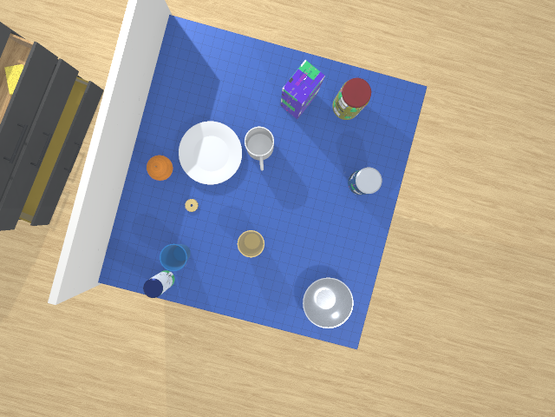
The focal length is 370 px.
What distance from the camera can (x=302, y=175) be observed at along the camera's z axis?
3.744 feet

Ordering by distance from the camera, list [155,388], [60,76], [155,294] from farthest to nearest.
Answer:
1. [155,388]
2. [60,76]
3. [155,294]

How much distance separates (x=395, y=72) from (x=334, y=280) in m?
1.310

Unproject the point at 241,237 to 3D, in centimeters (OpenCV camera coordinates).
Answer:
(-10.4, 8.4, 107.6)

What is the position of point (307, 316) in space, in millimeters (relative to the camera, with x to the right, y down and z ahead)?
(88, 317, 1096)

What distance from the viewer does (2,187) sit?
1446 millimetres

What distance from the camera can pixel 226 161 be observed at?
3.711 feet

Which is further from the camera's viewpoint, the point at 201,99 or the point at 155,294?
the point at 201,99

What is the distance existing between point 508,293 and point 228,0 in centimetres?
210.2

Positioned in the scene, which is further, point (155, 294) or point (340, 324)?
point (340, 324)

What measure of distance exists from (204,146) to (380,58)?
124.8 cm

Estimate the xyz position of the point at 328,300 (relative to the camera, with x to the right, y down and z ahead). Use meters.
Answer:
(0.155, 0.280, 1.141)

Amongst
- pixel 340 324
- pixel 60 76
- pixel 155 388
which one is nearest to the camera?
pixel 340 324

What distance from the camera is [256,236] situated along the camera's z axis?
3.722 feet

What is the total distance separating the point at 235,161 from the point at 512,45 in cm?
174.0

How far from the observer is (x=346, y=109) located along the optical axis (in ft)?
3.388

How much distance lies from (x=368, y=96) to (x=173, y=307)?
4.751ft

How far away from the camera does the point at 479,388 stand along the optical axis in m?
1.954

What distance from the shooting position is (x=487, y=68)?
1.946m

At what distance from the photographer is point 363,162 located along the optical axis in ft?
3.758

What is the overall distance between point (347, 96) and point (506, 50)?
4.857 feet

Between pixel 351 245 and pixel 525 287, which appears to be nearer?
pixel 351 245

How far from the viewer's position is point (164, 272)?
1.097 m
